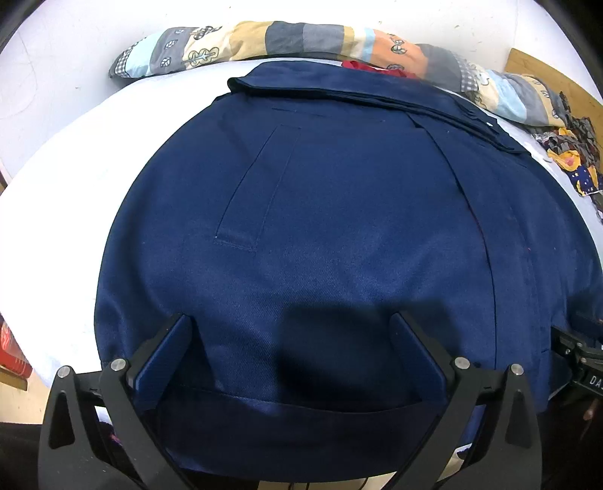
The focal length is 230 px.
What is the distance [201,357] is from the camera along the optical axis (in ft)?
0.283

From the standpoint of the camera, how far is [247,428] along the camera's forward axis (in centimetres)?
7.3

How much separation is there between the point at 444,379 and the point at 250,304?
8.1 centimetres

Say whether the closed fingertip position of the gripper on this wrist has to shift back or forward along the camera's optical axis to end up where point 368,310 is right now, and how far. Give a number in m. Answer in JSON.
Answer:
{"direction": "back", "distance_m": 0.033}

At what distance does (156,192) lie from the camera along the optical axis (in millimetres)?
124

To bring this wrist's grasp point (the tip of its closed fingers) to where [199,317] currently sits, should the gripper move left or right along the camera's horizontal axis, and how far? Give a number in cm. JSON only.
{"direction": "left", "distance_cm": 4.0}

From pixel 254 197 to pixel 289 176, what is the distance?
0.027 meters

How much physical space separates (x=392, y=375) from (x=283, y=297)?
2.38 inches

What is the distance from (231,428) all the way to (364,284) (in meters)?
0.087

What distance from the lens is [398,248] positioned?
0.111 meters

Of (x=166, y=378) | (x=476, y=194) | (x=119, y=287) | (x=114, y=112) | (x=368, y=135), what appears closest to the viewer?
(x=166, y=378)

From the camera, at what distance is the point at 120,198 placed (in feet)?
0.493

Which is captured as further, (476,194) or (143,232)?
(476,194)

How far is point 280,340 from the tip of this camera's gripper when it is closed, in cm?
4.1

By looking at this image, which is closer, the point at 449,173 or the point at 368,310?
the point at 368,310

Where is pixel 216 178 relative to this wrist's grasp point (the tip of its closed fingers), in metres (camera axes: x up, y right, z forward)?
(0.078, -0.046, 0.005)

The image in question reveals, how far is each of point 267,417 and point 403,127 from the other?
10.26 inches

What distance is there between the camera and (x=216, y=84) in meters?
0.340

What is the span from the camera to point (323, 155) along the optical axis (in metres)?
0.155

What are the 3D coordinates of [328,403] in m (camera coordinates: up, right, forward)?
(-0.065, 0.015, 0.081)

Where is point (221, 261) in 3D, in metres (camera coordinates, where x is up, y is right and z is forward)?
(-0.006, -0.032, 0.105)

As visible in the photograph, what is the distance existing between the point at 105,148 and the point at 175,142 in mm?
185

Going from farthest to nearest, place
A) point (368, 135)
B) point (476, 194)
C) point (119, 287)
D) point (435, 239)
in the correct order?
point (368, 135) → point (476, 194) → point (435, 239) → point (119, 287)

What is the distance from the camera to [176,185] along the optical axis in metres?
0.128

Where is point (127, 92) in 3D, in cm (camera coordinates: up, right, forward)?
(47.0, -49.3, 45.3)

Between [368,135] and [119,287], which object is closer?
[119,287]

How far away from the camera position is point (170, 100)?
0.309 m
